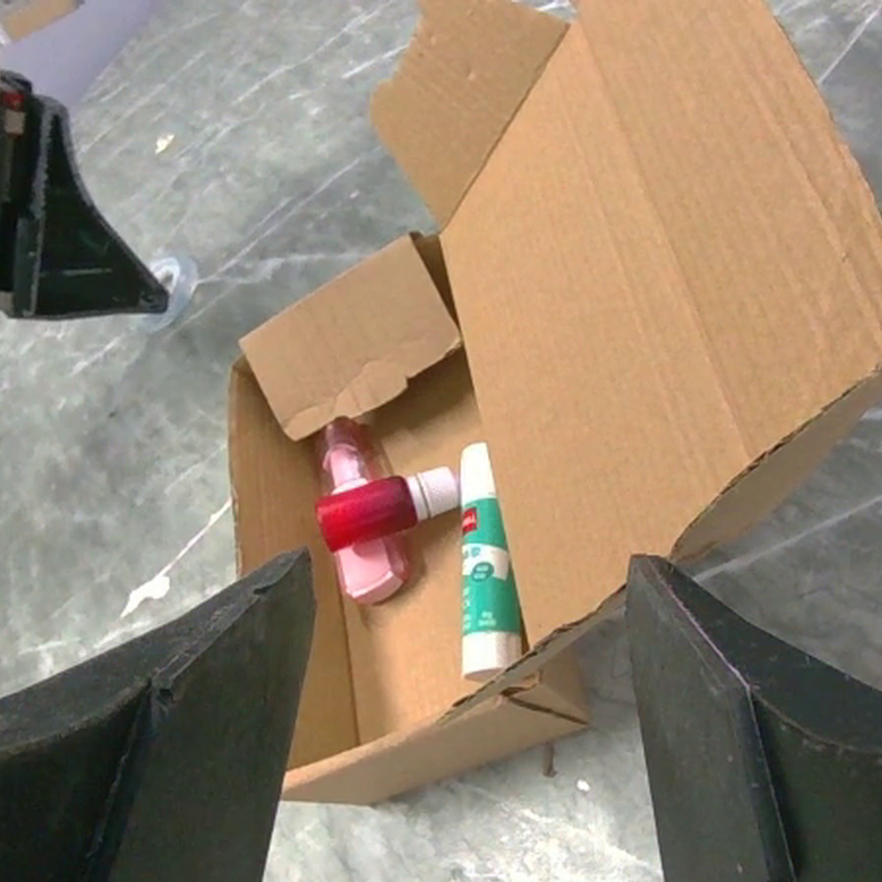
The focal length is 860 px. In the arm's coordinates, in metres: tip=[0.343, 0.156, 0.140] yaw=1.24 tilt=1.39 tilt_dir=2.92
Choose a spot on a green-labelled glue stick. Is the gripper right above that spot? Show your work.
Green-labelled glue stick: at (491, 629)
Where the gripper would land: (710, 715)
Gap right in the image ≈ -0.064 m
Gap up in the image ≈ 0.031 m
Image right, in the arm's axes = (cos(yaw), sin(yaw)) = (cos(1.24), sin(1.24)) = (0.325, 0.946)
Image up, in the arm's axes = (-sin(yaw), cos(yaw)) = (-0.946, 0.325)
Move = gap right * image right + gap up * image up = -0.064 * (0.325, 0.946) + 0.031 * (-0.946, 0.325) = (-0.050, -0.050) m
New position = tip + move = (0.343, 0.156) + (-0.050, -0.050) = (0.293, 0.106) m
Distance to move = sqrt((-0.050)^2 + (-0.050)^2) = 0.071 m
Lined up (within 0.02 m)? 0.071 >= 0.02, so no
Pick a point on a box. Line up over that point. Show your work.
Box: at (652, 319)
Where the gripper would land: (710, 715)
Gap right in the image ≈ 0.024 m (measured parallel to the ground, though from here the point appears left of the landing spot)
Gap up in the image ≈ 0.073 m
Image right, in the arm's axes = (cos(yaw), sin(yaw)) = (cos(1.24), sin(1.24)) = (0.325, 0.946)
Image up, in the arm's axes = (-sin(yaw), cos(yaw)) = (-0.946, 0.325)
Move = gap right * image right + gap up * image up = 0.024 * (0.325, 0.946) + 0.073 * (-0.946, 0.325) = (-0.061, 0.046) m
New position = tip + move = (0.343, 0.156) + (-0.061, 0.046) = (0.282, 0.202) m
Distance to move = sqrt((-0.061)^2 + 0.046^2) = 0.076 m
Already lined up (within 0.02 m)? 0.076 >= 0.02, so no
